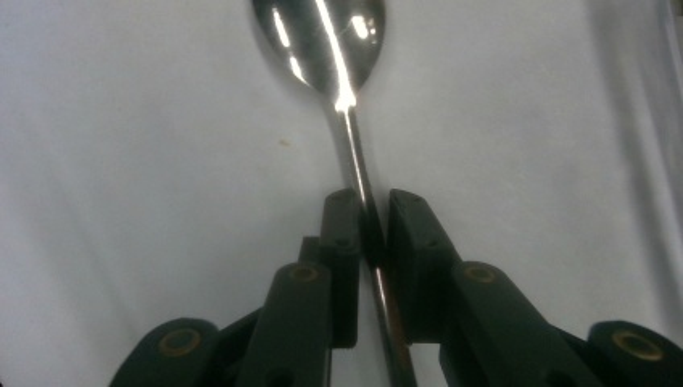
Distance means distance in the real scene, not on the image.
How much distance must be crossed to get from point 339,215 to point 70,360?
106 mm

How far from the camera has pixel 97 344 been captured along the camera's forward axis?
0.113 m

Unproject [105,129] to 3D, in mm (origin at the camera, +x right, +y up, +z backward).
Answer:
(-71, 19, -105)

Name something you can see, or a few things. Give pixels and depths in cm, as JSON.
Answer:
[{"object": "metal spoon", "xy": [322, 39], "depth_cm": 8.5}]

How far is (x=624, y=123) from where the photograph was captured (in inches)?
4.47

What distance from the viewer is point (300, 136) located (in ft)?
0.356

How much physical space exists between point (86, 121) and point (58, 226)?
3.4 cm

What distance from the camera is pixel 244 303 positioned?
11.4 centimetres

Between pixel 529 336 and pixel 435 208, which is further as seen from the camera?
pixel 435 208

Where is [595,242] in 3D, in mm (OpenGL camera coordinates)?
(86, -17, -118)

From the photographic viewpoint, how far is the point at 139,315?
113 mm

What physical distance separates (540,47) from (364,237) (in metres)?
0.082

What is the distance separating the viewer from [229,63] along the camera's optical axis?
0.343 ft

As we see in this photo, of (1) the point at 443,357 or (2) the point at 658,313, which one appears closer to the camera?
(1) the point at 443,357

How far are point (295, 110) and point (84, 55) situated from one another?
0.208ft

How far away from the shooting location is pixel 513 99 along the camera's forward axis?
4.36 inches

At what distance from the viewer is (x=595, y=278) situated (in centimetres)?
12.0

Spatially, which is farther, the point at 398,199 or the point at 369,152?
the point at 369,152
